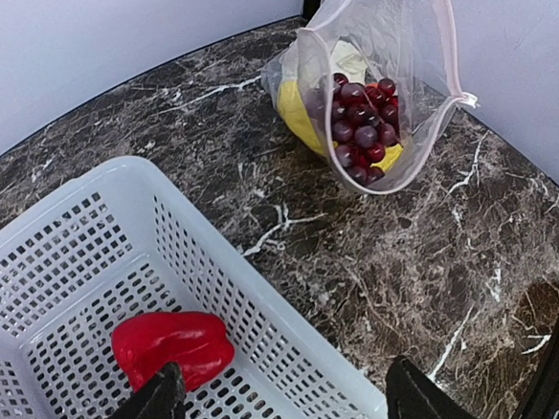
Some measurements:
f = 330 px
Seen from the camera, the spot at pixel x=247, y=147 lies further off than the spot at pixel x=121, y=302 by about 12.6 cm.
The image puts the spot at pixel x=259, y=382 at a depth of 25.2 cm.
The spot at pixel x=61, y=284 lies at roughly 25.7 cm from the camera.
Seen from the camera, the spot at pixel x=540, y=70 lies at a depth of 39.9 cm.
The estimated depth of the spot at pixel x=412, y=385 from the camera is 7.1 cm.
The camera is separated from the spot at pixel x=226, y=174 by 38.1 cm.
